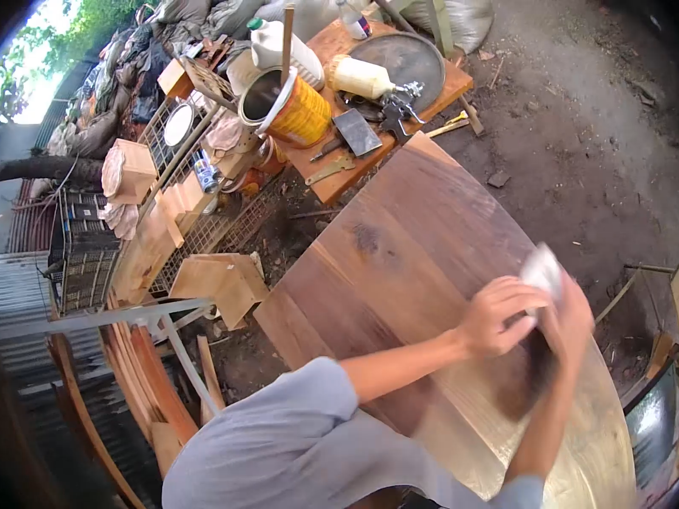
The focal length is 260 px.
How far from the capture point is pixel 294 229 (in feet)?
5.349

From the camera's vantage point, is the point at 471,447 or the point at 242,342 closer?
the point at 471,447

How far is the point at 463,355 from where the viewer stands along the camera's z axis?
12.25 inches

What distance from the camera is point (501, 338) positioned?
0.909ft

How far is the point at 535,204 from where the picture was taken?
3.333ft

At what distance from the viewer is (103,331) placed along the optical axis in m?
1.700

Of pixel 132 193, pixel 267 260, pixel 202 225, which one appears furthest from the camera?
pixel 267 260

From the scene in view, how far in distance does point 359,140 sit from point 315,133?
0.400 ft

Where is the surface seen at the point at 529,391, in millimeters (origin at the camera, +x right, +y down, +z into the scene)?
(341, 242, 325)

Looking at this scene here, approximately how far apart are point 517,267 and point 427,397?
0.946 feet

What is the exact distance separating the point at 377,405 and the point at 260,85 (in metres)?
0.970

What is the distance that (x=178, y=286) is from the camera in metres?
1.506

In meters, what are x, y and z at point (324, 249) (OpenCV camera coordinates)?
(-0.028, -0.011, 0.512)

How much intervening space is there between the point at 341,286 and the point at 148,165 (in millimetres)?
836

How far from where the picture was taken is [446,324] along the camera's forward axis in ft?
1.342

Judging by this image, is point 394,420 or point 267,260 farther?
point 267,260

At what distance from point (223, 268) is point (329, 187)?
1183 mm

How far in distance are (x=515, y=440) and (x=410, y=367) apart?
0.326m

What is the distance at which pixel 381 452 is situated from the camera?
26.3 centimetres

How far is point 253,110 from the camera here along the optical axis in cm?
75.0

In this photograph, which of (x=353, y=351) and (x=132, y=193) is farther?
(x=132, y=193)

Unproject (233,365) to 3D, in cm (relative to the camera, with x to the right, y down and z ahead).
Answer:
(-87.8, 90.1, 187.4)

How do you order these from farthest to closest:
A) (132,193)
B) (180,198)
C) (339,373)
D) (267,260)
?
(267,260)
(180,198)
(132,193)
(339,373)
